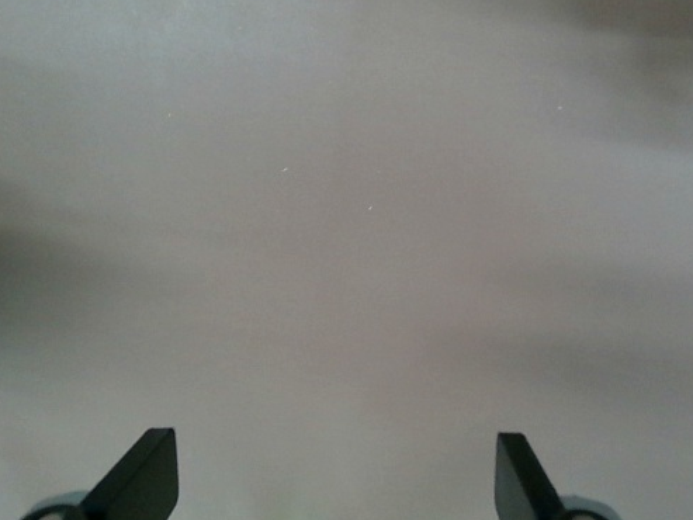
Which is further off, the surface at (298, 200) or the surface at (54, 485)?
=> surface at (54, 485)
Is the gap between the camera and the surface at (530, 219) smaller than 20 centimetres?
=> no
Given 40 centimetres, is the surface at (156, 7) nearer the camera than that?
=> no
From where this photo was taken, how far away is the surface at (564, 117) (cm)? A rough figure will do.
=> 52
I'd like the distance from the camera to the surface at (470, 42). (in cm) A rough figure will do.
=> 51
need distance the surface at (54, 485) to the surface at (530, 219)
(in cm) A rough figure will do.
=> 67
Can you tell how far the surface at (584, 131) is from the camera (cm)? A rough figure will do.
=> 52
